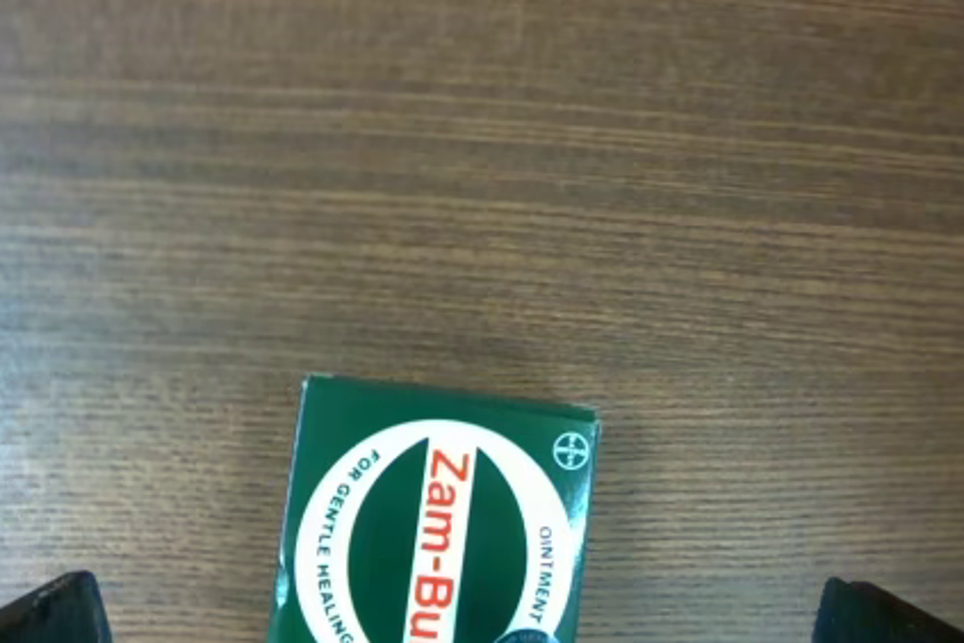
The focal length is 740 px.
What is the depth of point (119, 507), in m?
0.168
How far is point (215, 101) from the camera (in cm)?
18.4
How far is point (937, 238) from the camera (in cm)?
19.9
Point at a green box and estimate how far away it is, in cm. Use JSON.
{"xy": [425, 619], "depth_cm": 14.2}
